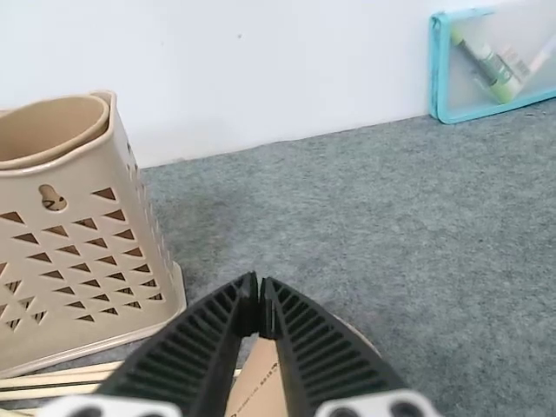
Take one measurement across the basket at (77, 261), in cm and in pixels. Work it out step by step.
True span: about 17.9 cm
Opposite edges: (34, 102), (97, 351)
Apparent span = sqrt((97 - 34)^2 + (351 - 102)^2) = 257 px
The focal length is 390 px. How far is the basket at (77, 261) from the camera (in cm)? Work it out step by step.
Depth = focal length * true span / apparent span = 390 * 17.9 / 257 = 27.2 cm
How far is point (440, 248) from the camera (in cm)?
33.1
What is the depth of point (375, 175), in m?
0.426
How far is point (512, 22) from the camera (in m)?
0.461
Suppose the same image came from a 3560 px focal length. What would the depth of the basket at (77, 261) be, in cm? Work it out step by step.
Depth = focal length * true span / apparent span = 3560 * 17.9 / 257 = 248.0 cm
